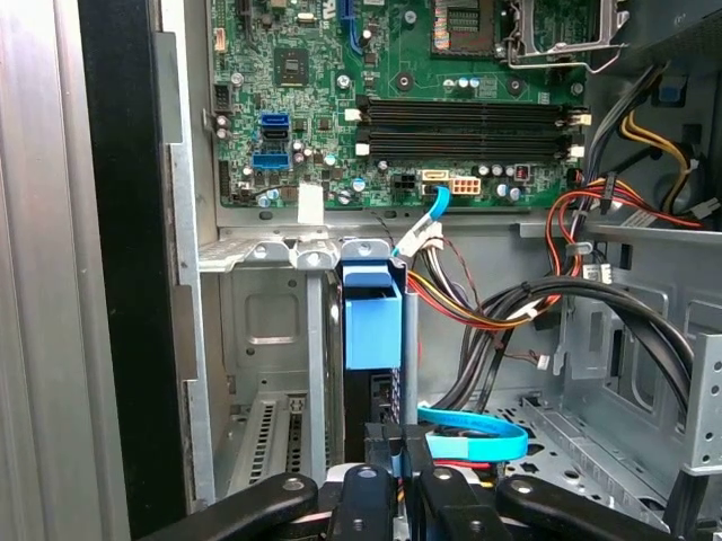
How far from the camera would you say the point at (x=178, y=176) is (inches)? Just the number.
5.5
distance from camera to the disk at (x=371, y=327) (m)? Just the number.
0.165
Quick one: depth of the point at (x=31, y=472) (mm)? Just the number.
317
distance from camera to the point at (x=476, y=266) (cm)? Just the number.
32.8
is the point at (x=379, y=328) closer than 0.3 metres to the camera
Yes
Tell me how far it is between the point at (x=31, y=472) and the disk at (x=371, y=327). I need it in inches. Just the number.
12.2
